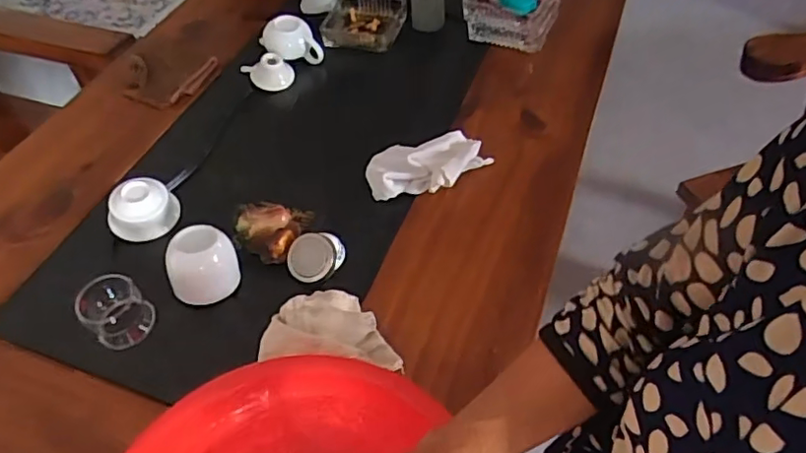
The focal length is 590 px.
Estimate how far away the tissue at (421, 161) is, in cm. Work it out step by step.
Opposite edges: (369, 188), (492, 158)
Physical size: about 16.5 cm
Size in the image = sqrt((492 - 369)^2 + (188 - 158)^2) = 127 px
Depth = focal length * physical size / size in the image = 590 * 16.5 / 127 = 76.7 cm
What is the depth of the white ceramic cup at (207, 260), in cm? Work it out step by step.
Opposite edges: (202, 224), (202, 306)
Physical size: about 9.3 cm
Size in the image = 306 - 224 = 82 px
Depth = focal length * physical size / size in the image = 590 * 9.3 / 82 = 66.9 cm
